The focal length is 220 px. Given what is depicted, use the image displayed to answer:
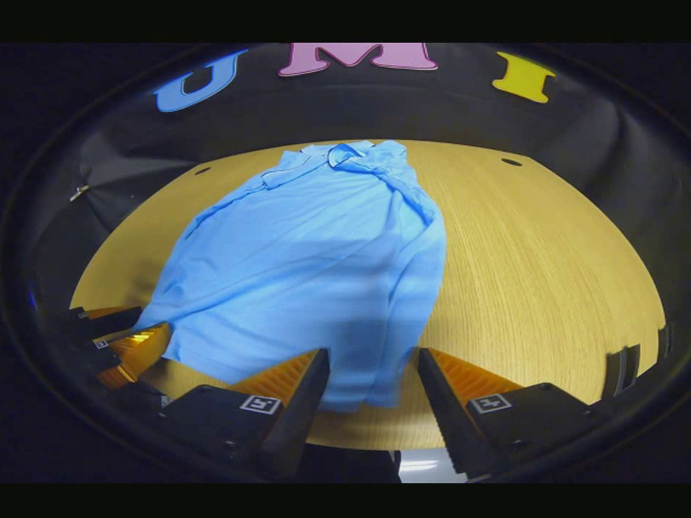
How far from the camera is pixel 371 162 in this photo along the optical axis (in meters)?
0.369

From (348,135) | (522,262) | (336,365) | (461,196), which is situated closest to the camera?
(336,365)

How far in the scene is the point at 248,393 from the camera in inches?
3.05

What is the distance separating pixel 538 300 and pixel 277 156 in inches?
25.04

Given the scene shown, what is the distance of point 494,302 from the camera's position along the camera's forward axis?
0.539 feet

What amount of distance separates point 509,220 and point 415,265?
18.6cm

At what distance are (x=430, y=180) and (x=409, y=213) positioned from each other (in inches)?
4.85

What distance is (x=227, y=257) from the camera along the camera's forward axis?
0.246 m

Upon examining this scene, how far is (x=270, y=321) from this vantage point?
182mm

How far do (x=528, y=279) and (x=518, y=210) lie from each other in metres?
0.165

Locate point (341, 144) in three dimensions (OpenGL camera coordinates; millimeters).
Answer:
(-18, 291, -421)

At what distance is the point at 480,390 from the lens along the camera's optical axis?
0.229 ft

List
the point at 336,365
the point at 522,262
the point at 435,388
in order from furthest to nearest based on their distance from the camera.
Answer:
the point at 522,262, the point at 336,365, the point at 435,388

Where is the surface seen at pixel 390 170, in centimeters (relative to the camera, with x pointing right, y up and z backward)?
(7.3, 17.9, -34.6)

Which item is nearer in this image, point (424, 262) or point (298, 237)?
point (424, 262)

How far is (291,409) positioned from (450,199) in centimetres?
32.6

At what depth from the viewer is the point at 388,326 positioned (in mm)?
164

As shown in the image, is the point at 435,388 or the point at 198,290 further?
the point at 198,290

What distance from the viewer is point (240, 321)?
0.183 meters

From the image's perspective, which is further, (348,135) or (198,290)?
(348,135)

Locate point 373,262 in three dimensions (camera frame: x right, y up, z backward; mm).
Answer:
(27, -3, -209)

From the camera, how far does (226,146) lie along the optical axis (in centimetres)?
57.0

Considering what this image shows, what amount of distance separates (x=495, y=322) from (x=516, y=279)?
6.8 cm
